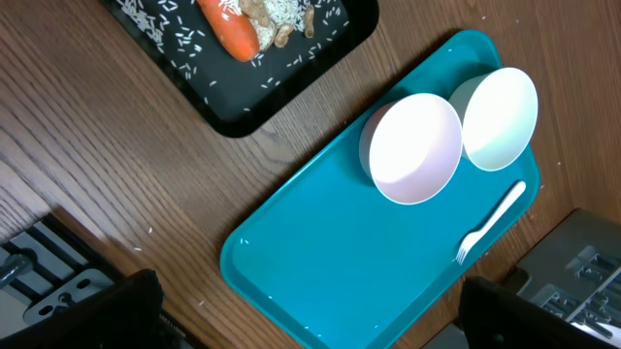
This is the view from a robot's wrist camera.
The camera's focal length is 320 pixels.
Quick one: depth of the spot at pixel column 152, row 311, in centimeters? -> About 9.1 centimeters
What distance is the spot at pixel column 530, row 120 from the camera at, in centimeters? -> About 38.4 centimeters
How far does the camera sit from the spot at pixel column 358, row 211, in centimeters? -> About 38.6 centimeters
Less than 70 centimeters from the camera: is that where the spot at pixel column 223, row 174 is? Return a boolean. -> True
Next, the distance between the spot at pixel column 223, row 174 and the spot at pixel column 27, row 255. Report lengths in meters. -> About 0.170 meters
